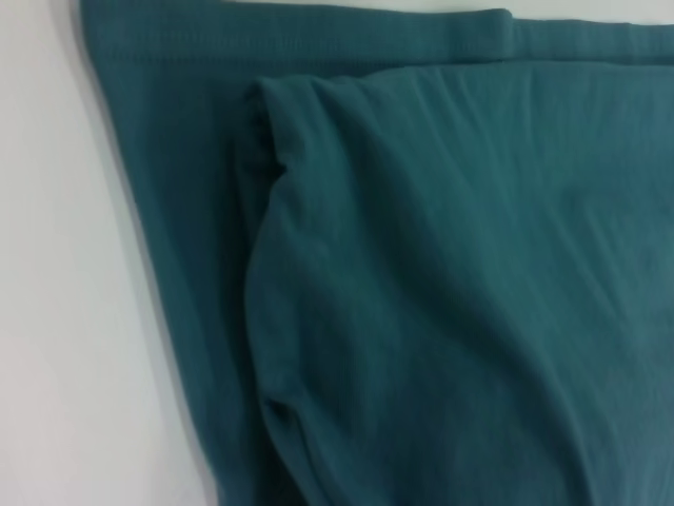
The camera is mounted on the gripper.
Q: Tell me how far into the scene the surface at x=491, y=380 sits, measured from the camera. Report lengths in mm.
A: 200
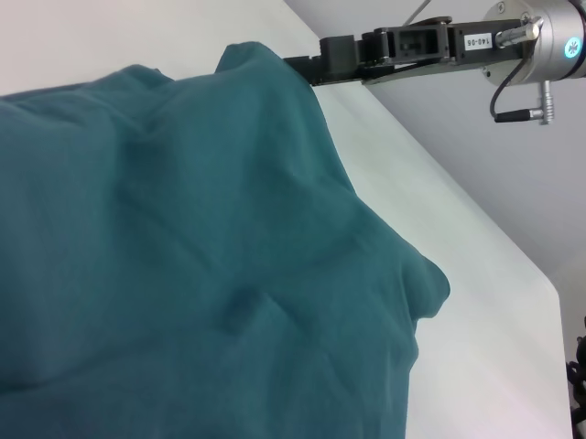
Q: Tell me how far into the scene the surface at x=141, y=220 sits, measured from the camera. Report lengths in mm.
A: 237
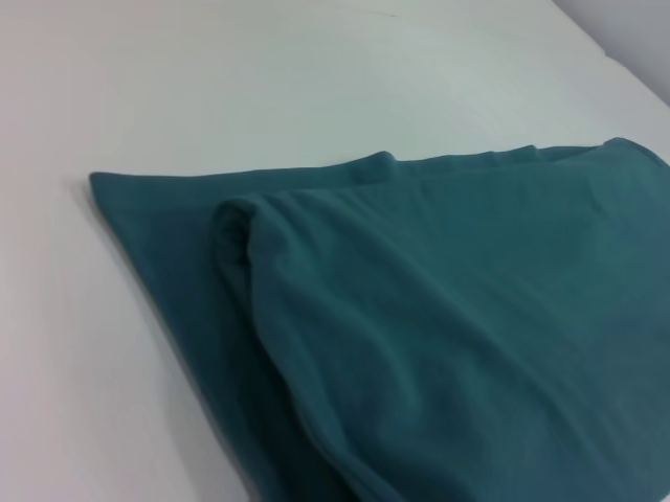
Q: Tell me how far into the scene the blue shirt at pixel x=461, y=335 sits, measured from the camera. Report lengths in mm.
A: 260
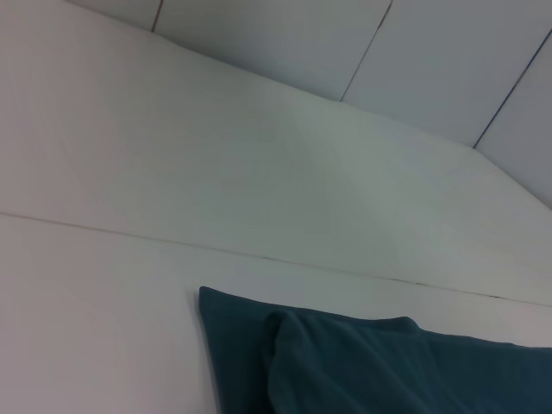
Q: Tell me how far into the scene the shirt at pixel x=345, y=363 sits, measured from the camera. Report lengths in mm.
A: 360
